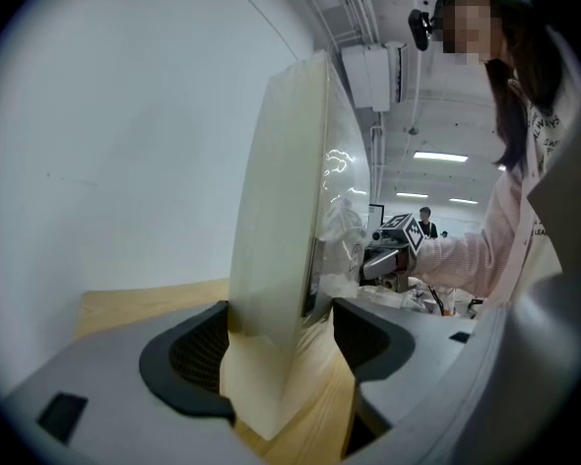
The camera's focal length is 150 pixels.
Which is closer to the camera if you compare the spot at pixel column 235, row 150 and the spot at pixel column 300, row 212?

The spot at pixel column 300, row 212.

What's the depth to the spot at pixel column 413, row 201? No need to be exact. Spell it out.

Four hundred forty-six centimetres.

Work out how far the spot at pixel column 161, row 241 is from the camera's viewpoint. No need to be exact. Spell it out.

Thirty-two centimetres.

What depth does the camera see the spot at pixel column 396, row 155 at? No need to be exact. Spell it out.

Three hundred thirty-six centimetres.

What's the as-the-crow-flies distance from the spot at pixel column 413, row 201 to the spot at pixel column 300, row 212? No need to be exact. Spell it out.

Six hundred thirty-four centimetres.

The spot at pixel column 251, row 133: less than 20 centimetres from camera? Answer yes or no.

No.

